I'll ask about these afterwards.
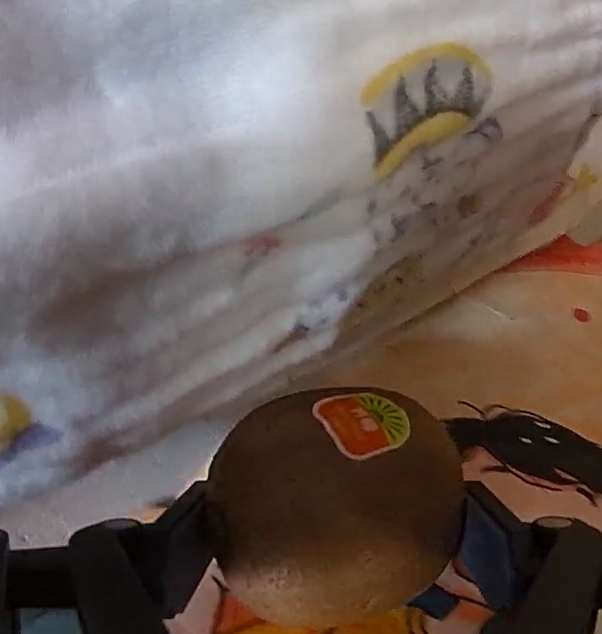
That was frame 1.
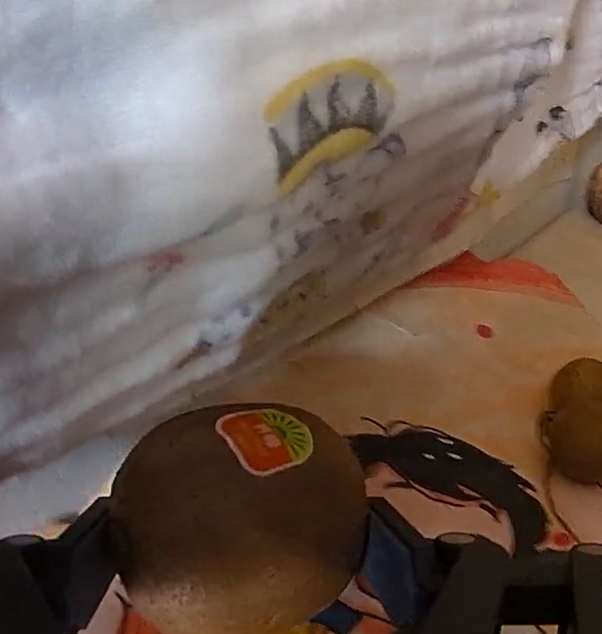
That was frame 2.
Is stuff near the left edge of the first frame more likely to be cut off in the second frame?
yes

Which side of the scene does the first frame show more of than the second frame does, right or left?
left

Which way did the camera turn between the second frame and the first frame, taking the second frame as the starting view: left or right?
left

